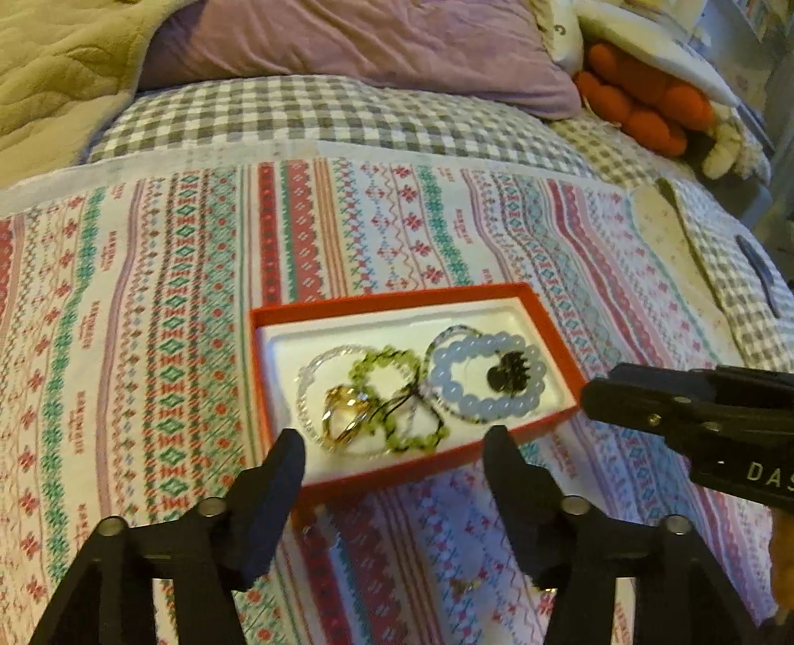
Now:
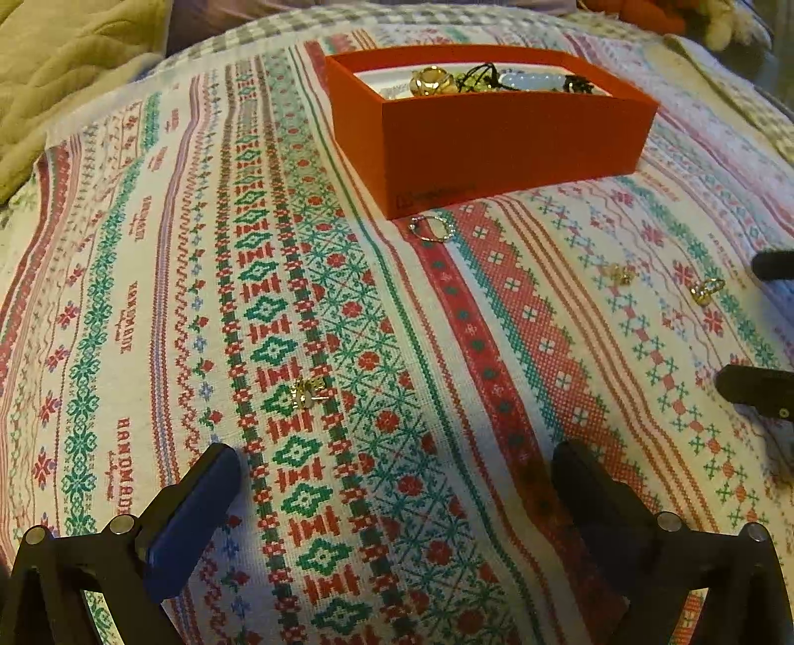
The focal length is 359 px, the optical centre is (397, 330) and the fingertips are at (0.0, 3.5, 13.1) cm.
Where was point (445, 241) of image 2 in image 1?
[329, 546]
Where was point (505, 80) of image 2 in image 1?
[435, 375]
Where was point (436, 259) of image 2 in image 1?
[319, 566]
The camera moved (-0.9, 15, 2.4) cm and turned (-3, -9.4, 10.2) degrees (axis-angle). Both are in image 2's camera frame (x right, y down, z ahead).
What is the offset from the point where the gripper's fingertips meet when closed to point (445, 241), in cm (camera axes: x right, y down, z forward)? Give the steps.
Match in image 1: (329, 546)
Lens distortion: too large to triangulate
Estimated depth ≈ 15.1 cm
Right of the camera ≈ 2.1 cm
Down from the camera ≈ -3.9 cm
From the fingertips = (right, down, depth) - fingertips = (2.1, -3.9, 15.1) - (0.0, 3.5, 13.1) = (2.1, -7.4, 2.0) cm
If I closed now, would that point be between the fingertips? no
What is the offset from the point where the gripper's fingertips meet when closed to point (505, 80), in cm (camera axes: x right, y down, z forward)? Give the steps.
Match in image 1: (435, 375)
Lens distortion: too large to triangulate
Estimated depth ≈ 17.2 cm
Right of the camera ≈ 6.6 cm
Down from the camera ≈ -15.3 cm
From the fingertips = (right, down, depth) - fingertips = (6.6, -15.3, 17.2) - (0.0, 3.5, 13.1) = (6.6, -18.8, 4.1) cm
If I closed now, would that point be between the fingertips? no
